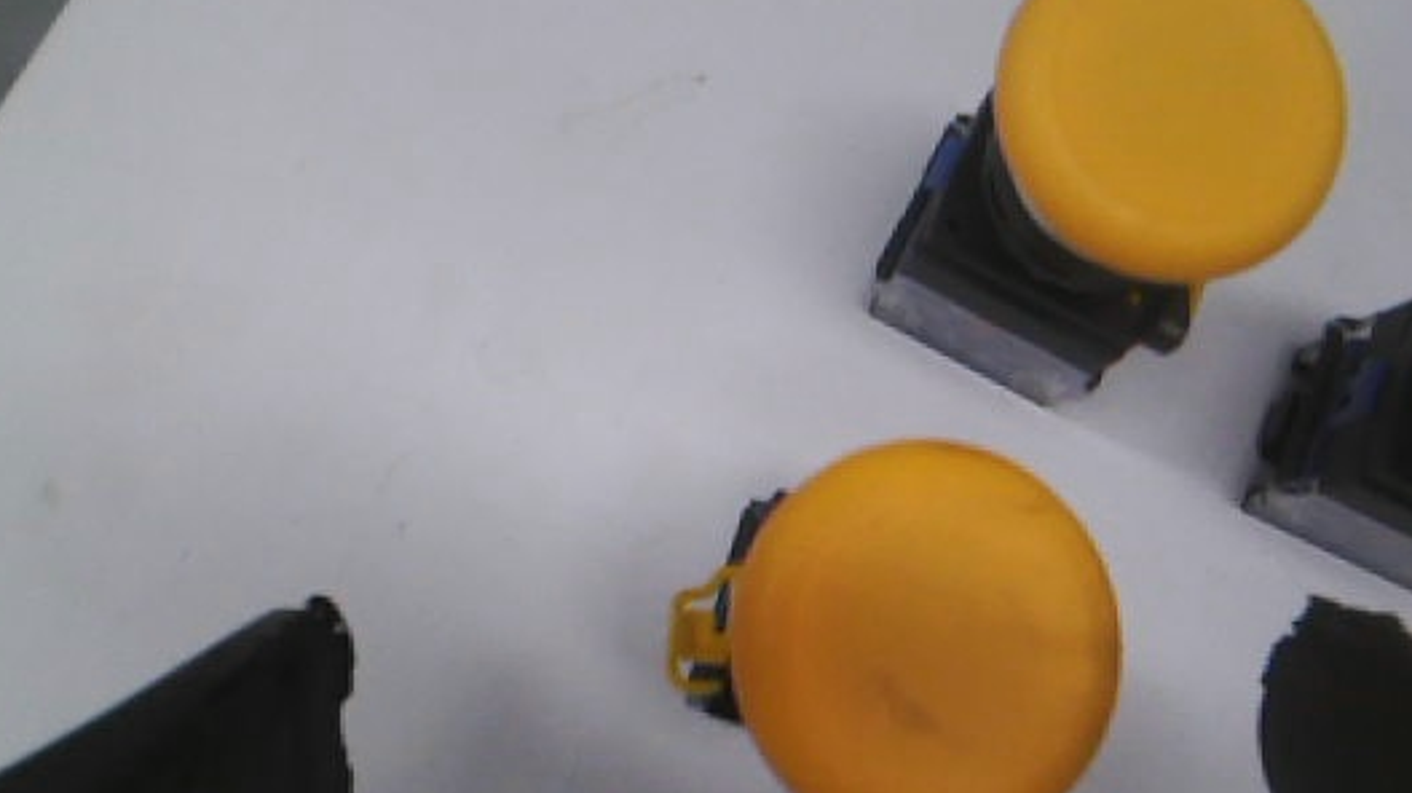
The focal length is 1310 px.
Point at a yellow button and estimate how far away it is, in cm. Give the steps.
Location: (1169, 100)
Edge pixels: (995, 107), (1343, 107)
Size in pixels = 1343 - 995 = 348 px
True size ≈ 3.7 cm
Depth = focal length · true size / size in pixels = 1310 · 3.7 / 348 = 13.9 cm
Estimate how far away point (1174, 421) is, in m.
0.21
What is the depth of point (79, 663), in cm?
18.4
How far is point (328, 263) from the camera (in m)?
0.20
